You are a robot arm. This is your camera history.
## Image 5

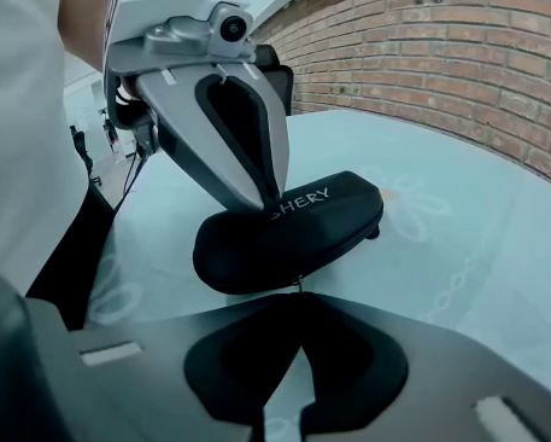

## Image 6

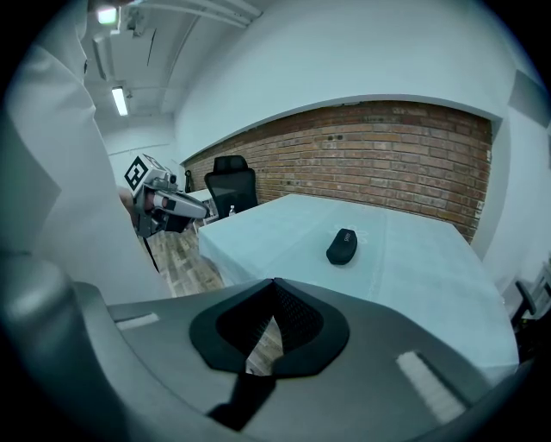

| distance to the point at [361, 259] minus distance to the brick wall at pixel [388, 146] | -198 millimeters. |
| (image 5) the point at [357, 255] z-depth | 146 millimeters. |
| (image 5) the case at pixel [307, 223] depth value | 112 millimeters. |
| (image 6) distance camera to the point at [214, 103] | 1283 millimeters. |
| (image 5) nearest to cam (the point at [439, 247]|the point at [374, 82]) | The point at [439, 247]. |
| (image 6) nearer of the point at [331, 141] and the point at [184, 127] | The point at [331, 141]. |
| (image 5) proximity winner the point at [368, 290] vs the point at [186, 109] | The point at [186, 109]. |
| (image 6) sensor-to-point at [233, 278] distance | 424 millimeters. |
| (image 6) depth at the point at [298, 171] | 1036 millimeters. |
